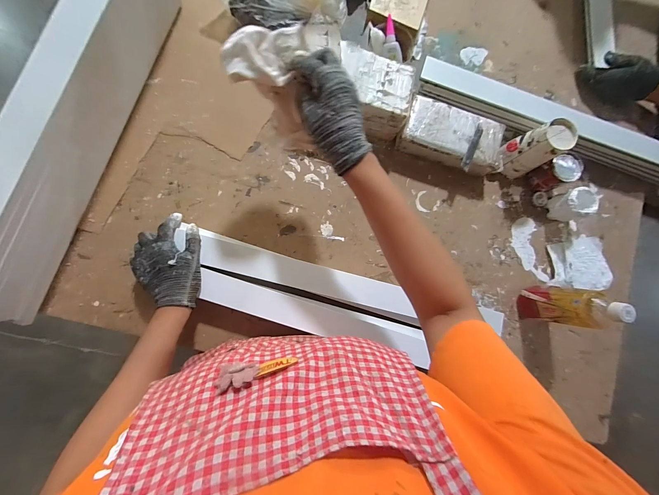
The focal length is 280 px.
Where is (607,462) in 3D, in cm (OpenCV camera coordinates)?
(18.3, 14.1, 18.6)

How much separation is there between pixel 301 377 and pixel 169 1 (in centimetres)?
68.8

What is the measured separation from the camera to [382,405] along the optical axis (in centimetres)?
21.6

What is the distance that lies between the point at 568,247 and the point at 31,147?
3.175ft

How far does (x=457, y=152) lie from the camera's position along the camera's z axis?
565mm

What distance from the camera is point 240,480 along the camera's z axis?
173 millimetres

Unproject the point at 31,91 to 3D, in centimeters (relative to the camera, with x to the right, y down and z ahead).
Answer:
(-38.2, -19.9, 36.1)

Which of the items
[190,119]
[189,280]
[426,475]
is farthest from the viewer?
[190,119]

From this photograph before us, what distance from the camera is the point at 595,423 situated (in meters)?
0.610

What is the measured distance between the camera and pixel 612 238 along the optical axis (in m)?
0.656

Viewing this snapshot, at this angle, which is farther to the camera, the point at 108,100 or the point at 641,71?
the point at 641,71

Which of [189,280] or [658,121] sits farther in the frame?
[658,121]

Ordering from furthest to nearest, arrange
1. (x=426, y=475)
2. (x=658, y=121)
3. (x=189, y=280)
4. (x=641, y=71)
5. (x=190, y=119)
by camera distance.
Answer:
(x=658, y=121) → (x=641, y=71) → (x=190, y=119) → (x=189, y=280) → (x=426, y=475)

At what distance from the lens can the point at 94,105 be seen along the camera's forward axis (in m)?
0.431

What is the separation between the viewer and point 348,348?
266 millimetres

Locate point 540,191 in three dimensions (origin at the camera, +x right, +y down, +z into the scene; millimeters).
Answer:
(469, -123, 625)

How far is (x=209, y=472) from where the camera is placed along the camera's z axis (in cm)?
16.8

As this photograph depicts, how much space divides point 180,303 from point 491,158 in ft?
2.078

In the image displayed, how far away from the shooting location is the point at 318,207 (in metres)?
0.576

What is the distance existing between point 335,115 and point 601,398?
816 millimetres

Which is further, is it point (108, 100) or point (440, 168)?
point (440, 168)

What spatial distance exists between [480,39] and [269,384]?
2.839 ft

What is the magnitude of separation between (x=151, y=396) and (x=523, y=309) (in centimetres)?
66.9
